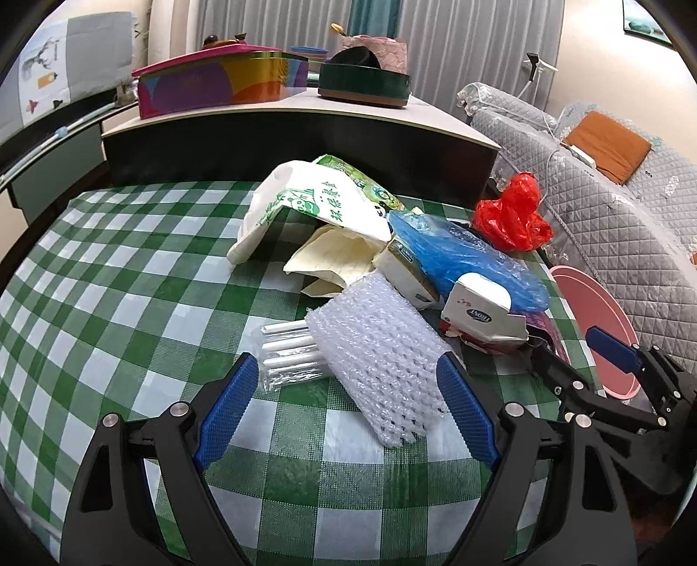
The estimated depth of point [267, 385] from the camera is 142 millimeters.
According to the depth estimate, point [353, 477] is 111 millimeters from the camera.
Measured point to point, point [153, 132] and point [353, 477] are 432 millimeters apart.
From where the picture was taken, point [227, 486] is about 97 millimeters away.
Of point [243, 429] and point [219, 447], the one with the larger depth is point [243, 429].
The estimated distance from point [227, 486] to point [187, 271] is 169 millimeters.
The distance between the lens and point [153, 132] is 250 millimeters.
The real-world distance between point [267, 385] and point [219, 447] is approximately 74 millimeters.
